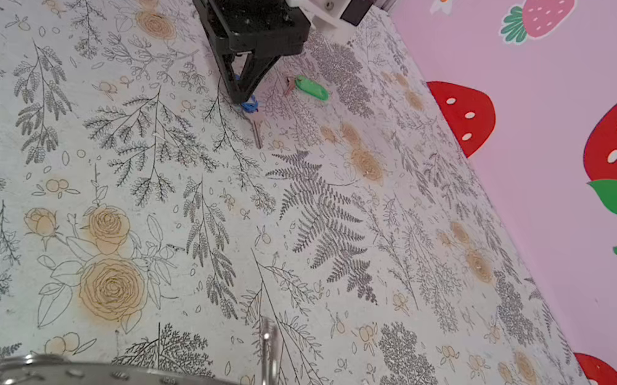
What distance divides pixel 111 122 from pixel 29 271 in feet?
0.414

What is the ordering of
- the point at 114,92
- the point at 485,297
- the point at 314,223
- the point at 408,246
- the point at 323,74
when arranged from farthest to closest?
1. the point at 323,74
2. the point at 485,297
3. the point at 408,246
4. the point at 314,223
5. the point at 114,92

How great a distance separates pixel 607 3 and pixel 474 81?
0.596ft

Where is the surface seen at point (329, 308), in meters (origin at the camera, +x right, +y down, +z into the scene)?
(0.015, 0.087, 0.337)

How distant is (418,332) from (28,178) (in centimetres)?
33.4

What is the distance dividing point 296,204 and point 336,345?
0.395 feet

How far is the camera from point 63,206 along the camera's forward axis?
0.251 meters

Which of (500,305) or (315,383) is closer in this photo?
(315,383)

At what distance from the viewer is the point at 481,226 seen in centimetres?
56.6

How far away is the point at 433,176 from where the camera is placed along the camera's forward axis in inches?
22.18

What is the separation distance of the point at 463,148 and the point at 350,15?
402 millimetres

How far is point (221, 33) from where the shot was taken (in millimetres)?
325

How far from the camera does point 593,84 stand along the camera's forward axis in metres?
0.578

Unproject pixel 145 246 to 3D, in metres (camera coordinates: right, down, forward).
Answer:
(-0.111, 0.034, 0.270)

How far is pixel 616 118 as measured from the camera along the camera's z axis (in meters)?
0.556

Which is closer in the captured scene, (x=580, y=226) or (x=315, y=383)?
(x=315, y=383)

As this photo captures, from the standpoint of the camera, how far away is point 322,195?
40.9 centimetres

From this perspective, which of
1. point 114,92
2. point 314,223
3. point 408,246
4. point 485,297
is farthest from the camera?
point 485,297

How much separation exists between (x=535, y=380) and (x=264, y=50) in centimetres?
41.3

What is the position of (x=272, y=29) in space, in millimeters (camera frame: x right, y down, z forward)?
(-28, -112, 303)

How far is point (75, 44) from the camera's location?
32.5cm

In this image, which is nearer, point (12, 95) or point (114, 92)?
point (12, 95)

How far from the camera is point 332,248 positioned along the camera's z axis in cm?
37.7
